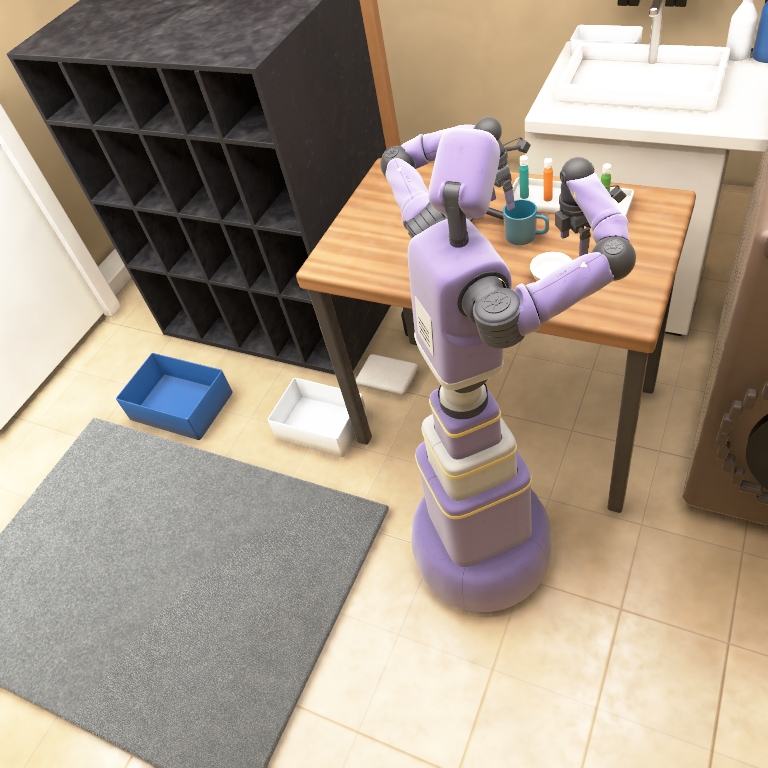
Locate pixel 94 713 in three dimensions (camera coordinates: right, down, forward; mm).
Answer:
(-876, 997, 2219)

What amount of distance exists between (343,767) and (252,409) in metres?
1.385

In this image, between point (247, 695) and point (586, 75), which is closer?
point (247, 695)

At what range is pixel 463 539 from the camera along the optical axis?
201.8cm

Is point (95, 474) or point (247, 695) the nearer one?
point (247, 695)

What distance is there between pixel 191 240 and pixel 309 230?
535 millimetres

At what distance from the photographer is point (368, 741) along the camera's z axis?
2.065 m

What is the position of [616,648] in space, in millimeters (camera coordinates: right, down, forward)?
(671, 764, 2119)

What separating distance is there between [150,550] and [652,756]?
66.70 inches

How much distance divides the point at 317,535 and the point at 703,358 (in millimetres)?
1564

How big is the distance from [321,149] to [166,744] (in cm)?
187.7

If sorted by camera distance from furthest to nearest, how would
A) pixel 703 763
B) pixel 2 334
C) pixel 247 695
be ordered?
pixel 2 334 > pixel 247 695 > pixel 703 763

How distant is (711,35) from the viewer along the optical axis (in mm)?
2914

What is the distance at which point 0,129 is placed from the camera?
2736mm

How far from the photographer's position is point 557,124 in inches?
90.82

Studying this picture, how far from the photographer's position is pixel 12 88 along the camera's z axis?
2991 millimetres

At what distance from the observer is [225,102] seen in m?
2.211

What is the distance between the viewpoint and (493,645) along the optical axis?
2.181m

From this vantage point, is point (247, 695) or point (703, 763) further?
point (247, 695)

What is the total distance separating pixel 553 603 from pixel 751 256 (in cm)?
117.9

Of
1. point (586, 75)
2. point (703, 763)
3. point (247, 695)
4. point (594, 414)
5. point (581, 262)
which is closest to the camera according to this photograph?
point (581, 262)

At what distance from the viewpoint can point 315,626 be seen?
2.283 meters

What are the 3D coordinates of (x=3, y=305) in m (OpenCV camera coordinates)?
(-1.522, -0.314, 2.936)
